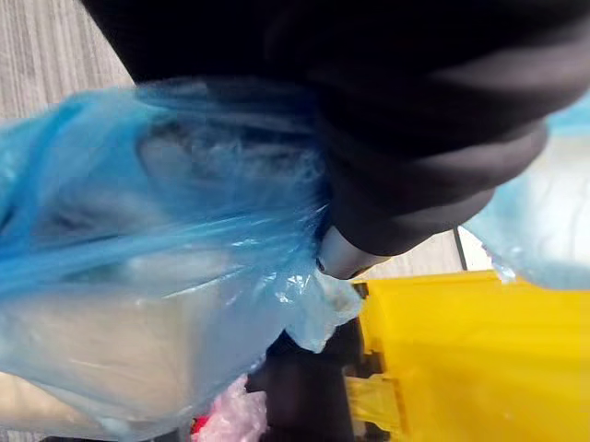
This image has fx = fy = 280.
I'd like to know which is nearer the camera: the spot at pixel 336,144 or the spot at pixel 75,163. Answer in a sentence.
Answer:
In the comparison between the spot at pixel 336,144 and the spot at pixel 75,163, the closer to the camera is the spot at pixel 336,144.
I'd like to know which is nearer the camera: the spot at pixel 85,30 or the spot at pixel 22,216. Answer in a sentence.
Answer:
In the comparison between the spot at pixel 85,30 and the spot at pixel 22,216, the closer to the camera is the spot at pixel 22,216.
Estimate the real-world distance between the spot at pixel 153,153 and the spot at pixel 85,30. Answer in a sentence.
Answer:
A string stretched from the spot at pixel 153,153 to the spot at pixel 85,30 would measure 75.0 cm.
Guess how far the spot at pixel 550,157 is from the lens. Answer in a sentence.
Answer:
The camera is separated from the spot at pixel 550,157 by 11.3 cm.
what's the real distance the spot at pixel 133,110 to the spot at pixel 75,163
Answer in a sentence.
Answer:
The distance of the spot at pixel 133,110 from the spot at pixel 75,163 is about 3.1 cm.
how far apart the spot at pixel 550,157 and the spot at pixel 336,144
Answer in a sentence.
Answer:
The spot at pixel 550,157 and the spot at pixel 336,144 are 10.6 cm apart.
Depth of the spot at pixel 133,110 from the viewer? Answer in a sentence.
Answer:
The camera is separated from the spot at pixel 133,110 by 9.8 cm.
